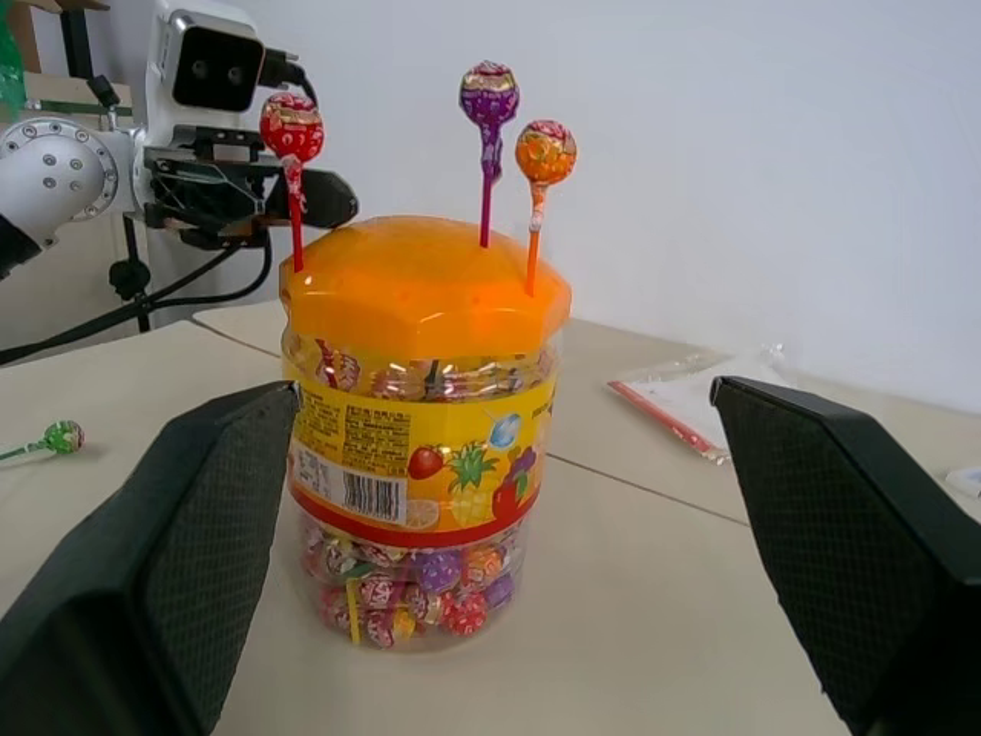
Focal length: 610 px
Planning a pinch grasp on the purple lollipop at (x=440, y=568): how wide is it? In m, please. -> roughly 0.018 metres
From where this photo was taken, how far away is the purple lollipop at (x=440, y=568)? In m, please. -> 0.259 metres from the camera.
